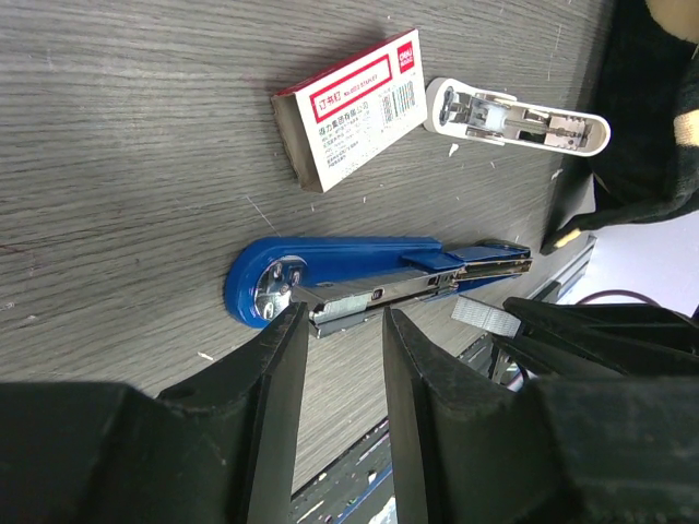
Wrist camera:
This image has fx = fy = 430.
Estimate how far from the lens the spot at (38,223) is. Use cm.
about 10.8 cm
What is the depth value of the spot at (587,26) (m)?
about 0.361 m
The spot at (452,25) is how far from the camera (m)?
about 0.214 m
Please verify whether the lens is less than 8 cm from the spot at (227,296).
no
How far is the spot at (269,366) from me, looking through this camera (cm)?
about 9.0 cm
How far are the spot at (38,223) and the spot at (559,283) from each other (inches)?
about 24.1 in
